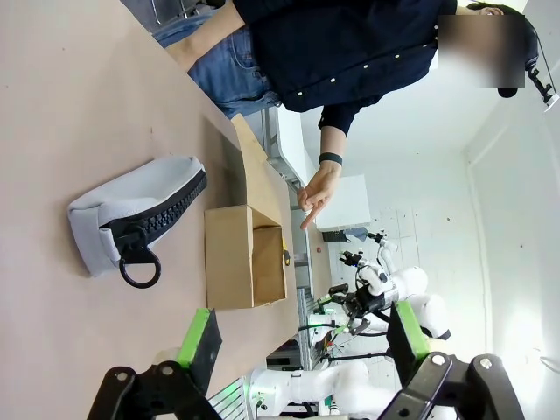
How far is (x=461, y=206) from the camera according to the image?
3167mm

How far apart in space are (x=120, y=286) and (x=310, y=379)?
80.1cm

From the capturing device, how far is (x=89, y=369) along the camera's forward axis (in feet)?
0.860

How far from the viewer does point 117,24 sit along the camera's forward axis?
0.351 metres

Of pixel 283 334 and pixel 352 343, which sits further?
pixel 352 343

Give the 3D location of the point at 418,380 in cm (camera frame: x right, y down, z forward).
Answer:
(4.2, 5.1, 8.2)

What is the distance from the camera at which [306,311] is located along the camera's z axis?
2.062m

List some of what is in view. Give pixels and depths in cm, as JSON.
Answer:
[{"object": "grey pouch", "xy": [141, 218], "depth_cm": 28.0}]

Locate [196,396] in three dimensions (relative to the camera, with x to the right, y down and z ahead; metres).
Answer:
(-0.025, 0.055, 0.082)

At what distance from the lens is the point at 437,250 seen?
317.7 centimetres

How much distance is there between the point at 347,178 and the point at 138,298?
7.182ft

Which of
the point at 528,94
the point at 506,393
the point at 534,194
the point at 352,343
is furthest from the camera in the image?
the point at 352,343

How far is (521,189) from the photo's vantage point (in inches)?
83.48

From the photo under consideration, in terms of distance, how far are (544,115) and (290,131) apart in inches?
72.34

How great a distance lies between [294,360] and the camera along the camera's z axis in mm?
2228

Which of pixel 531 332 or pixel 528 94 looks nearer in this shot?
pixel 528 94

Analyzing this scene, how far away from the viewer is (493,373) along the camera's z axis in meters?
0.077

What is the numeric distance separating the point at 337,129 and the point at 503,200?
253.3 cm
